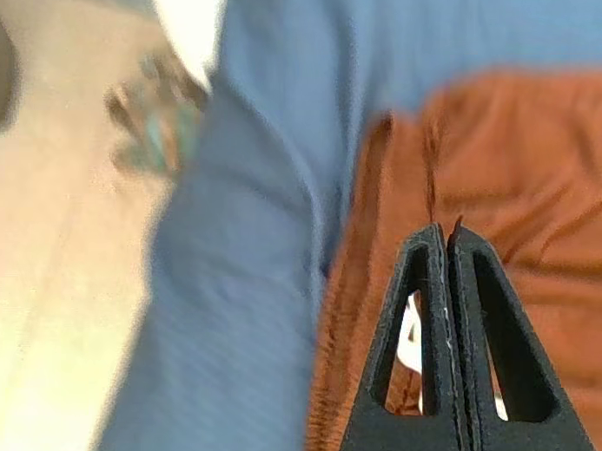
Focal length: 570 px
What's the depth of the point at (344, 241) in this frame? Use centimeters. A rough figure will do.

It's about 34 centimetres away.

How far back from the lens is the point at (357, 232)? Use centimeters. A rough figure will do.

Approximately 34 centimetres.

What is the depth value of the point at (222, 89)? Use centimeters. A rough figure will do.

Depth: 43 centimetres.

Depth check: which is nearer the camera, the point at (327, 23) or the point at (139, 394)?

The point at (139, 394), by the look of it.

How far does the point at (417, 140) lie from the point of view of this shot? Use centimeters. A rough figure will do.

It's roughly 36 centimetres from the lens.

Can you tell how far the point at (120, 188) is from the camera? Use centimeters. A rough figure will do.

It's about 107 centimetres away.

